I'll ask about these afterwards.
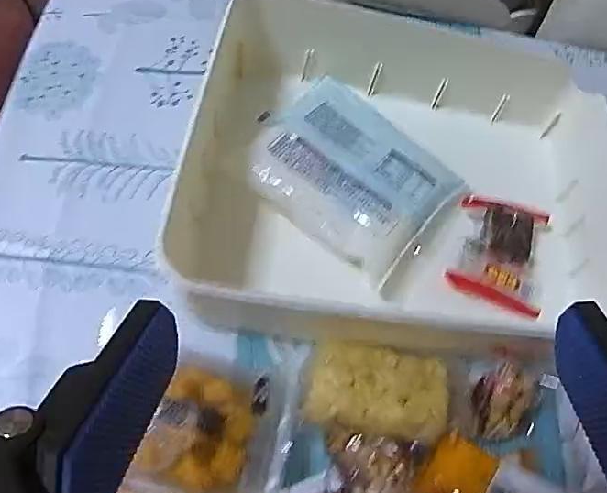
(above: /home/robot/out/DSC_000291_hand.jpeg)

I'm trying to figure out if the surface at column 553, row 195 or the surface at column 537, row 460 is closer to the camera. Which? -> surface at column 537, row 460
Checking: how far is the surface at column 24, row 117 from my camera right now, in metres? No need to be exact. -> 0.42
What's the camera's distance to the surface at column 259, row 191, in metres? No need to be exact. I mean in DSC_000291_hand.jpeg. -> 0.41
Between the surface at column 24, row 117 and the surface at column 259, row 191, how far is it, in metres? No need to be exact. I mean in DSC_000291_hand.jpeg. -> 0.21
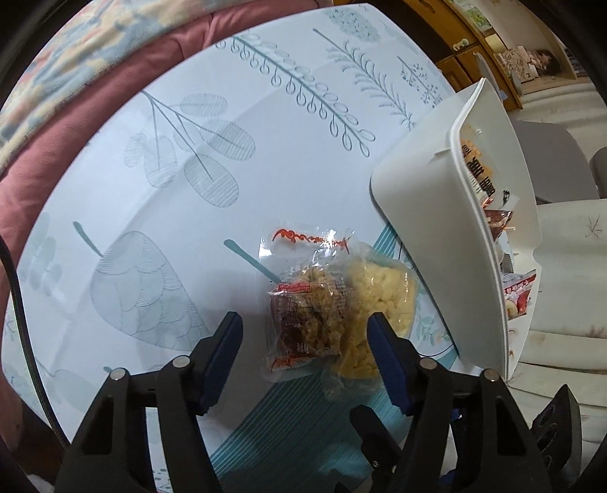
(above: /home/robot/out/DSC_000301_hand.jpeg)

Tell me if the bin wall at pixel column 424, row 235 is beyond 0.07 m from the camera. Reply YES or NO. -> YES
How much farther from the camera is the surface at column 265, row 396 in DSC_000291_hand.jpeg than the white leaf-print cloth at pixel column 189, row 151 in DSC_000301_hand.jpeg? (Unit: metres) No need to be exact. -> 0.20
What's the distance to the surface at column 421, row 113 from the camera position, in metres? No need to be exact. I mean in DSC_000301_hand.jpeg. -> 0.21
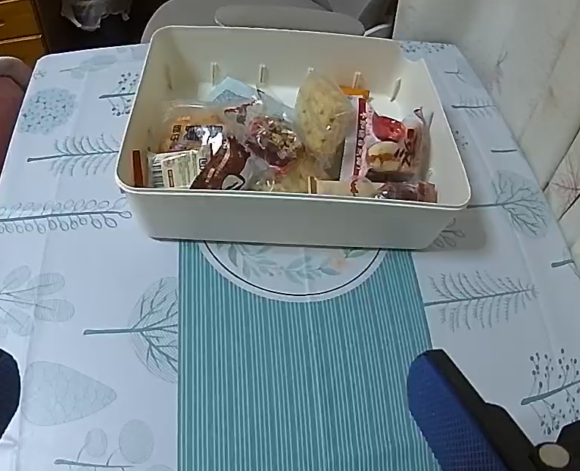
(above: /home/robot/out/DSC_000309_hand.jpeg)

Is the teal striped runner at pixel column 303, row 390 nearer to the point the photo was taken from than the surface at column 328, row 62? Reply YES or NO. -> YES
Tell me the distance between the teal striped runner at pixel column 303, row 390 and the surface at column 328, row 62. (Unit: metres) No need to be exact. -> 0.38
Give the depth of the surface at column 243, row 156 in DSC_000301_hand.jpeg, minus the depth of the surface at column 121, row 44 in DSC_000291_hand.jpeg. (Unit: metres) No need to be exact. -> -0.34
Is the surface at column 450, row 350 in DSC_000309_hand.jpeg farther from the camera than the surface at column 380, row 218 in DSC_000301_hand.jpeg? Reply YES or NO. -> YES
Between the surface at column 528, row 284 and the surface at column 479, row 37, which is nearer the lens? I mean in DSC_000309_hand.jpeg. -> surface at column 528, row 284
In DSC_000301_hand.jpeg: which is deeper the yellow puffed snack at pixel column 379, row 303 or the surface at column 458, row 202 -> yellow puffed snack at pixel column 379, row 303
